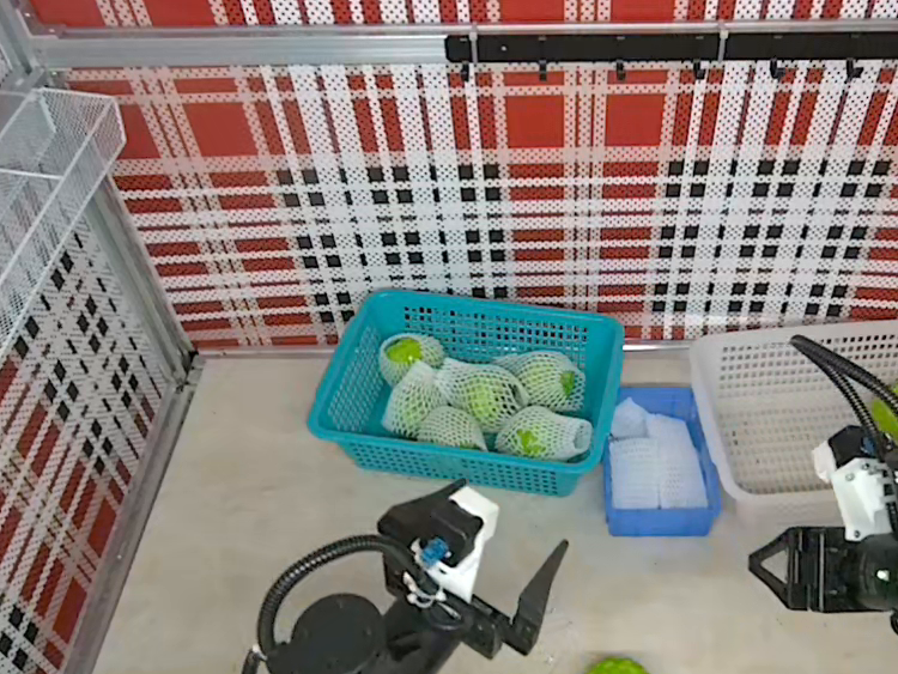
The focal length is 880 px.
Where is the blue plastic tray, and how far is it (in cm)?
(677, 401), 112.4 cm
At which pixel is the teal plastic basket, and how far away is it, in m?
(349, 398), 1.102 m
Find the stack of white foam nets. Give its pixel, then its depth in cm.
(654, 462), 105.8 cm
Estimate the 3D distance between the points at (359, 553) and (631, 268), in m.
0.78
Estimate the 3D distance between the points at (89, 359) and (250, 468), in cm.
22.7
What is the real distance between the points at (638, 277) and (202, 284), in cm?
59.3
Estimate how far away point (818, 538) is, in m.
0.67
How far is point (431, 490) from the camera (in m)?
1.08
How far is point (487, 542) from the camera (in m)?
0.59
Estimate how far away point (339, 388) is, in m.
1.08
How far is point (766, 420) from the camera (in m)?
1.14
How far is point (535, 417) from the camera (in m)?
1.05
